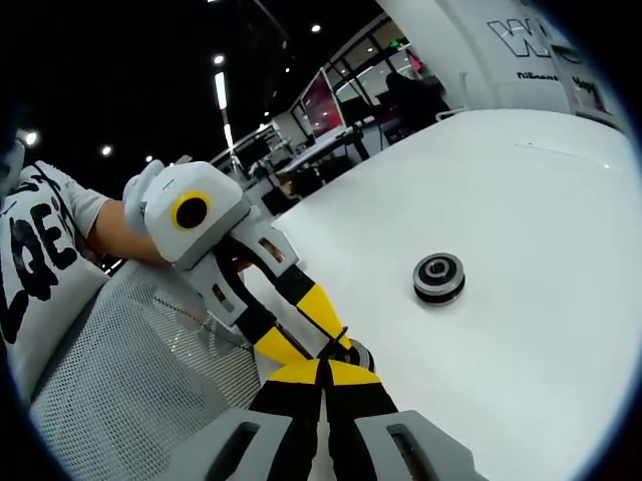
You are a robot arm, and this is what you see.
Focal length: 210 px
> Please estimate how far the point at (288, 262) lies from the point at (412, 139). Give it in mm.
666 mm.
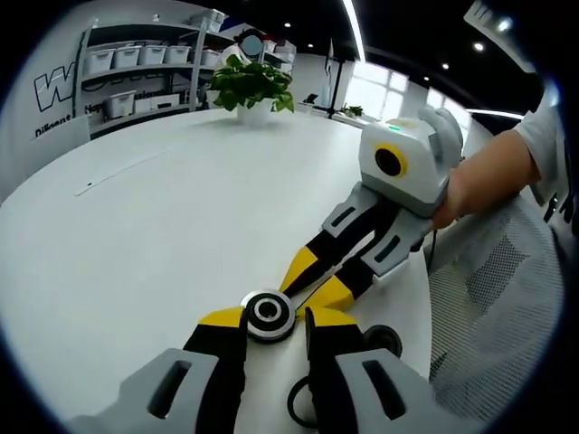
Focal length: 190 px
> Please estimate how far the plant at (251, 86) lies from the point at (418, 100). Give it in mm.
5281 mm.
